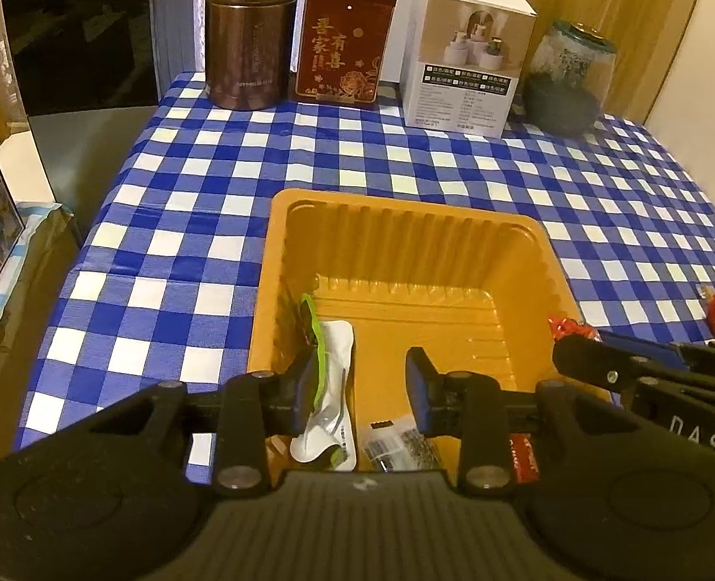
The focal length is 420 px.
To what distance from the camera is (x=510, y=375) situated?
310mm

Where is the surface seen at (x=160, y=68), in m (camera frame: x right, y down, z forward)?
(-0.350, -0.381, 0.610)

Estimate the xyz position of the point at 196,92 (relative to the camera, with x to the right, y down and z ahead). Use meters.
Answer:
(-0.225, -0.268, 0.507)

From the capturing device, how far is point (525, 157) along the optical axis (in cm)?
50.5

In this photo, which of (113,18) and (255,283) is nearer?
(255,283)

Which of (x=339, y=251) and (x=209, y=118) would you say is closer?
(x=339, y=251)

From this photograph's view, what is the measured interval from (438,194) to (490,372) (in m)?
0.208

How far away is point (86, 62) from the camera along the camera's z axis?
0.552 m

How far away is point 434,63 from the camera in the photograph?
0.449 m

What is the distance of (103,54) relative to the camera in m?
0.550

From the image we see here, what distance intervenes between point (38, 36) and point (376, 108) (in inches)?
24.69

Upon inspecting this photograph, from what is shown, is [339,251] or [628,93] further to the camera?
[628,93]

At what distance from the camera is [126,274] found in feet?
1.019

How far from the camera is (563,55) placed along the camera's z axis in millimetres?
471

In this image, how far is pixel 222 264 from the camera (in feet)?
1.098

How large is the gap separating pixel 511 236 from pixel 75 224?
36.63 inches

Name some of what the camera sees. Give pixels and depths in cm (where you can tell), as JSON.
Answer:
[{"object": "red packet", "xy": [522, 456]}, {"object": "red wrapped candy", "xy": [570, 330], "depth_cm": 18.7}, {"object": "brown canister", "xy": [251, 30], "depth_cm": 41.7}, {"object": "orange plastic tray", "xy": [541, 256], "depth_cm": 30.8}, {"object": "dark packet", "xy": [398, 438], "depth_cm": 24.4}]

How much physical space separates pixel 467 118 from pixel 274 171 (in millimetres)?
266
